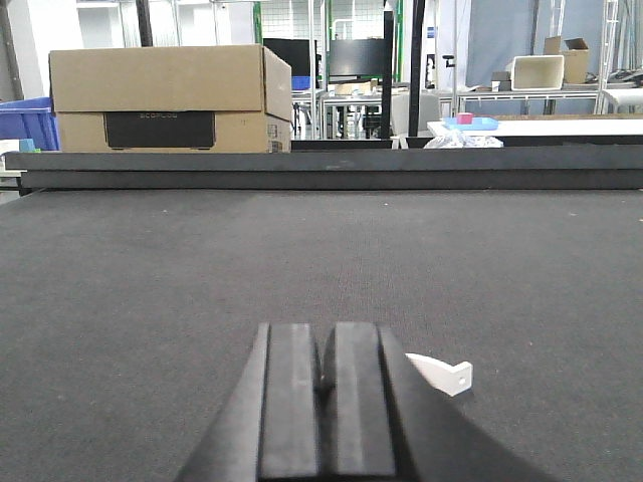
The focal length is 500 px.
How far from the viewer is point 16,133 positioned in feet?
5.532

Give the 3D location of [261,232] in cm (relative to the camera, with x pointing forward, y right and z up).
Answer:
(76.2, -9.0, -1.3)

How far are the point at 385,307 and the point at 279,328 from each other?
0.418 metres

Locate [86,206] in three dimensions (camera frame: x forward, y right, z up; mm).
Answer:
(948, -441, 34)

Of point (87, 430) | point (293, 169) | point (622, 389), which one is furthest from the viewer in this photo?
point (293, 169)

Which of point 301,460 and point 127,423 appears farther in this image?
point 127,423

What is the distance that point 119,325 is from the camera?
19.56 inches

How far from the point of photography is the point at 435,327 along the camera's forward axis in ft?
1.544

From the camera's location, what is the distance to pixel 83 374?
417 mm

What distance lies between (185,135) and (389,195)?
17.47 inches

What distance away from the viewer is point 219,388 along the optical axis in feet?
1.285

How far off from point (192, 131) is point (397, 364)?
1.008m

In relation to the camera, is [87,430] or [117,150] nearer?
[87,430]

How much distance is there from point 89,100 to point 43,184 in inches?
8.46

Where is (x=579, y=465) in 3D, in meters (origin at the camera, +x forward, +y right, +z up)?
(0.308, 0.159, -0.149)

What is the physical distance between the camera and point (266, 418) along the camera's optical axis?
0.083 metres

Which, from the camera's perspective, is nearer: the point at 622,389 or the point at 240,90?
the point at 622,389

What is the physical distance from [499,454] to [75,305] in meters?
0.554

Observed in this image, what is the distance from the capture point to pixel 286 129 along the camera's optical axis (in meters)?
1.185

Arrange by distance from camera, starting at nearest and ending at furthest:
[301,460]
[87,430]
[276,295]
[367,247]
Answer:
[301,460] → [87,430] → [276,295] → [367,247]

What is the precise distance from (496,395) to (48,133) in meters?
1.714

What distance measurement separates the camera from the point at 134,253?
0.694 m

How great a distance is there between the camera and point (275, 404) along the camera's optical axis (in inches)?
3.39
